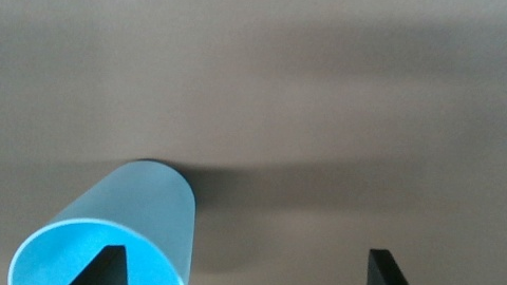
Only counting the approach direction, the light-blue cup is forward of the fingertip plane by two centimetres.
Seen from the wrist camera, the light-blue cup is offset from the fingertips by five centimetres to the left.
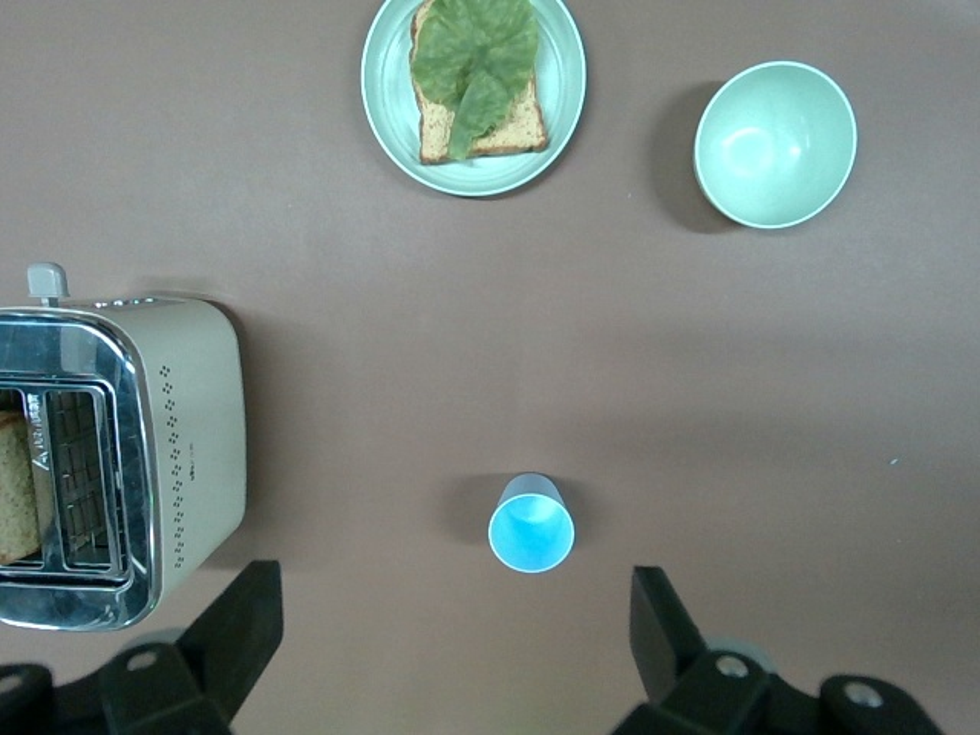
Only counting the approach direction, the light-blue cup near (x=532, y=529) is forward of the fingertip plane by forty-two centimetres.
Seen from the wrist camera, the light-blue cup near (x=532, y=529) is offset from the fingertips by five centimetres to the right.
